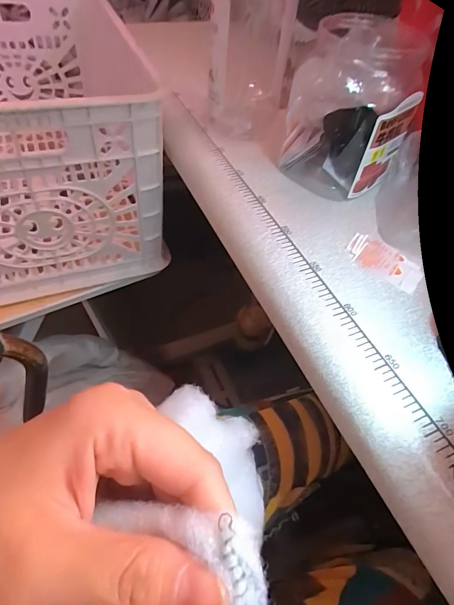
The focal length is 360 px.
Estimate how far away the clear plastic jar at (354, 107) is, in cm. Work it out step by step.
Endpoints: (396, 18), (317, 195)
Physical span ~ 19.1 cm
Apparent span = sqrt((396 - 317)**2 + (195 - 18)**2) = 194 px
Distance from the camera = focal length * physical span / apparent span = 360 * 19.1 / 194 = 35.4 cm
